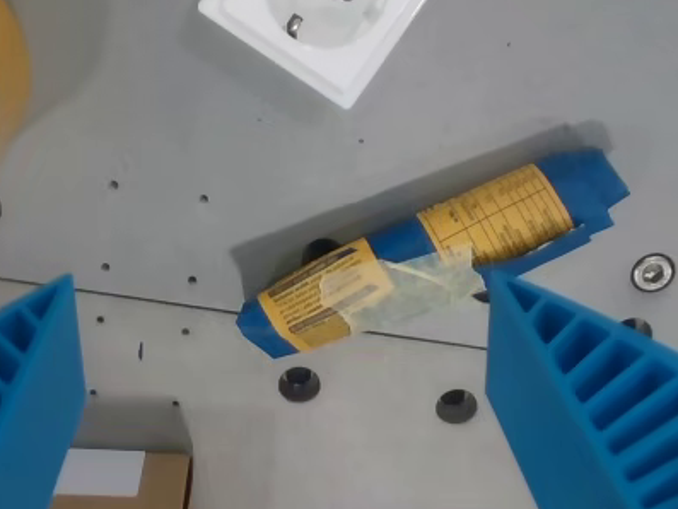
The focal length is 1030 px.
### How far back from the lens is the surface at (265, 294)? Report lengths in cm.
Roughly 40.0 centimeters.

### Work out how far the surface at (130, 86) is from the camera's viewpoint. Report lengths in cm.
Roughly 39.1 centimeters.

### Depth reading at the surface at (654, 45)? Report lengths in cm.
Roughly 39.6 centimeters.

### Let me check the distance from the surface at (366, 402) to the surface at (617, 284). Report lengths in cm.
Roughly 11.7 centimeters.

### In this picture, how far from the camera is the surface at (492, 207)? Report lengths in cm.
Roughly 39.4 centimeters.

